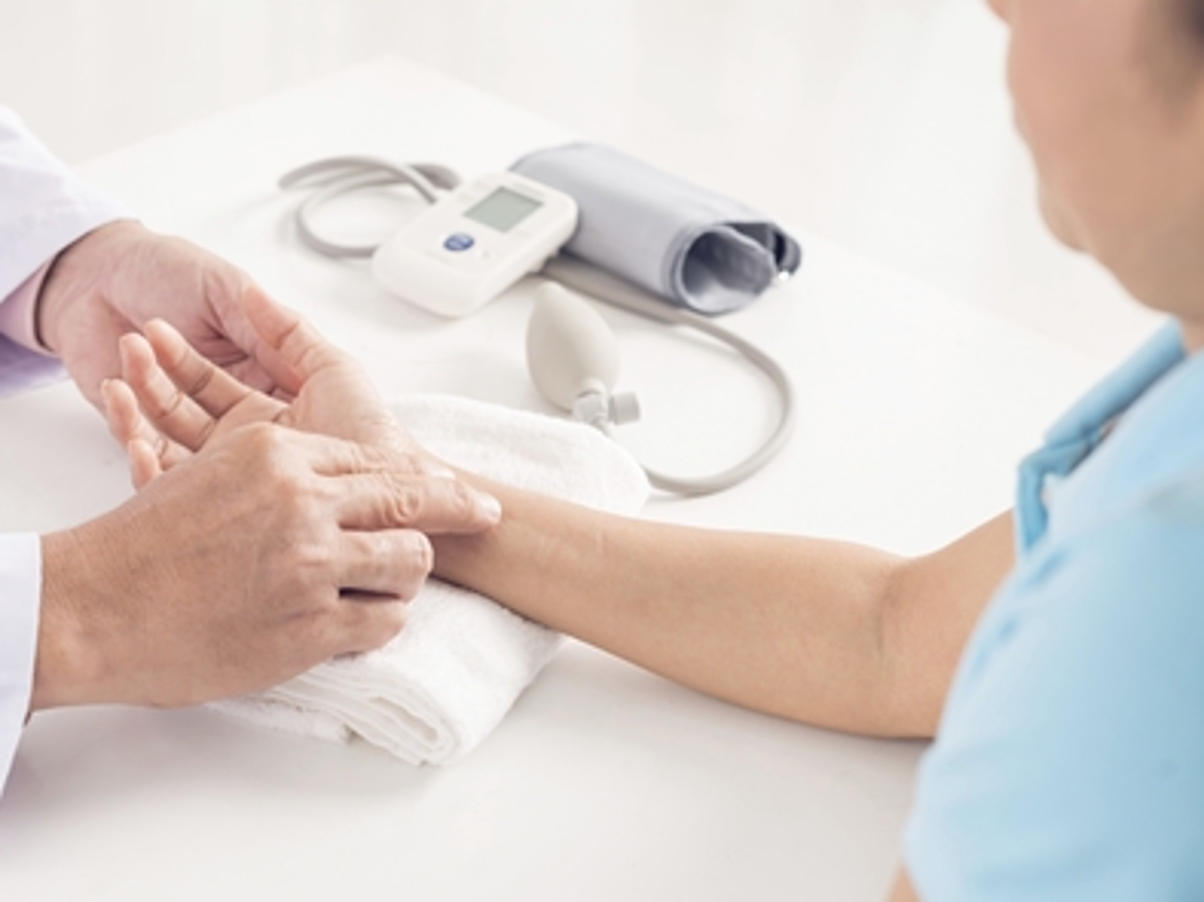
### How far is the spot at (135, 255) from me, looking through this camera? Reply in plain English.
The camera is 1.28 metres from the spot at (135, 255).

### How far is the white towel at (450, 619) from me, looking through this camera? Reply in plain English.
The camera is 1.09 metres from the white towel at (450, 619).

### How far is the blood pressure monitor from me, looking through this camera? Reply in plain English.
The camera is 1.35 metres from the blood pressure monitor.

### How far is the blood pressure cuff from me, looking through this camera? Reply in plain English.
The camera is 1.33 metres from the blood pressure cuff.

### How far is the spot at (799, 359) from me, looking through this camera? Reply in plain English.
The camera is 1.31 metres from the spot at (799, 359).

### How far is the spot at (319, 683) from me, looking through this camera? Reply in plain English.
The camera is 1.06 metres from the spot at (319, 683).

